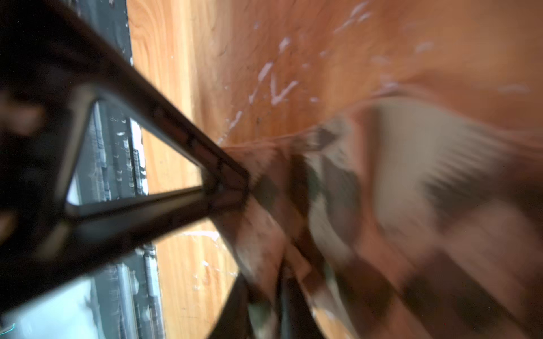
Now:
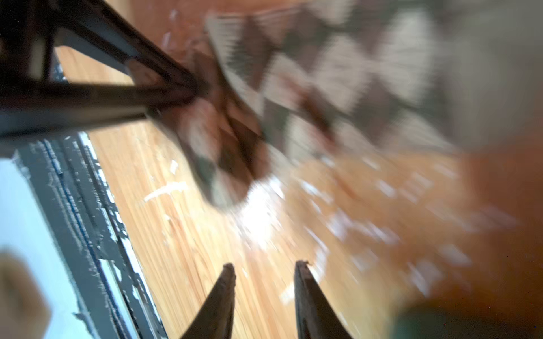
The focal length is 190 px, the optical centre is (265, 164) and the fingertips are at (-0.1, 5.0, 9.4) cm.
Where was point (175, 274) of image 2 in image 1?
[197, 325]
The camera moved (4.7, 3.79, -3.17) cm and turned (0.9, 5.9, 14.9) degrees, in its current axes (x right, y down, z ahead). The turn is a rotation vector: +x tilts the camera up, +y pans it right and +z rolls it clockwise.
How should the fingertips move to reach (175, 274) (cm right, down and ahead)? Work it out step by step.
Same point in image 1: (197, 325)
Lens distortion: small
Without the rotation = (197, 325) rotated by (-0.9, -5.9, -14.9) degrees = (220, 351)
Shift in y = 351 - 274 = 77 px
Pixels from centre = 351 - 164 = 187 px
Depth = (focal length · move down - pixels from centre · move ahead) / shift = (190 · 3.79 - 187 · (-3.17)) / 77 = (720.1 - (-592.79)) / 77 = 1312.89 / 77 = 17.1 cm
Right of the camera ≈ -8.1 cm
Down from the camera ≈ 9.4 cm
From the fingertips = (right, down, depth) - fingertips = (-8.1, 9.4, 17.1) - (-0.1, 5.0, 9.4) = (-8.0, 4.4, 7.7) cm
If I closed now, would that point be between the fingertips? no
